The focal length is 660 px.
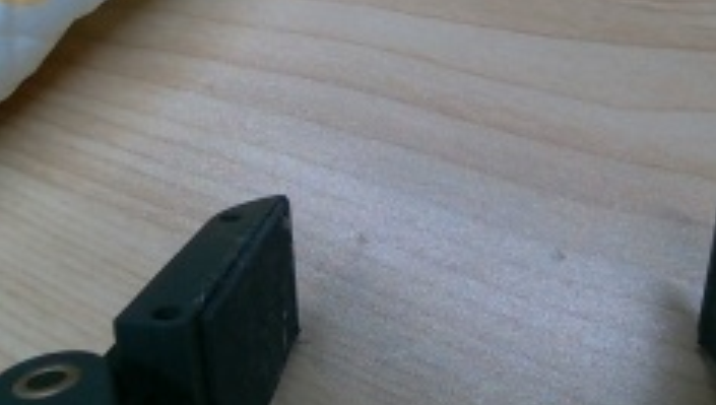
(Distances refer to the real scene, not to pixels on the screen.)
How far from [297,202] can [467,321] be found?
0.037 m

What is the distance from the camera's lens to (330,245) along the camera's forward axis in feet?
0.374

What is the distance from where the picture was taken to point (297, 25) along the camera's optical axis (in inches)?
5.52

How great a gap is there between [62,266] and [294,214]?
0.039 m

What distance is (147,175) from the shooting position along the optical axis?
0.126 meters

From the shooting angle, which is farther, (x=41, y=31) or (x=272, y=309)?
(x=41, y=31)

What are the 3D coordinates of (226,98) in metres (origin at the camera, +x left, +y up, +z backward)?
(0.025, 0.020, -0.133)

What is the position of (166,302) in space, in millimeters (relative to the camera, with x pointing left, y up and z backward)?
(17, -9, -64)

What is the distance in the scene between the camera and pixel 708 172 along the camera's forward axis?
4.42 inches

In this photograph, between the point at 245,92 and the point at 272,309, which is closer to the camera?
the point at 272,309

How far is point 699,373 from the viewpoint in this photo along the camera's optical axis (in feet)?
0.313

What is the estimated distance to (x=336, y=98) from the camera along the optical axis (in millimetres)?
129

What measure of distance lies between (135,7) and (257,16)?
0.026 m

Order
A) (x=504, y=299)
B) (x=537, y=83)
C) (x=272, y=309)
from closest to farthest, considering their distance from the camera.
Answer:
1. (x=272, y=309)
2. (x=504, y=299)
3. (x=537, y=83)

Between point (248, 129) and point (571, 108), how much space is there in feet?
0.200

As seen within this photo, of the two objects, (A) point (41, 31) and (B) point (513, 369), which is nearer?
(B) point (513, 369)

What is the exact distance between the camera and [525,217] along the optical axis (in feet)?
0.368

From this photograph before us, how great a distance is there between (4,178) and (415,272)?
0.252 feet

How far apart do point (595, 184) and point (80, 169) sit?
0.305ft

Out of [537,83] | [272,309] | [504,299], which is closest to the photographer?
[272,309]

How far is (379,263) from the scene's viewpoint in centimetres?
11.1

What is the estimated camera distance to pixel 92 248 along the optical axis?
0.119 metres

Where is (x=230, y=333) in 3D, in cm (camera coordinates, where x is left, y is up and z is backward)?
(1.2, -1.3, -6.8)
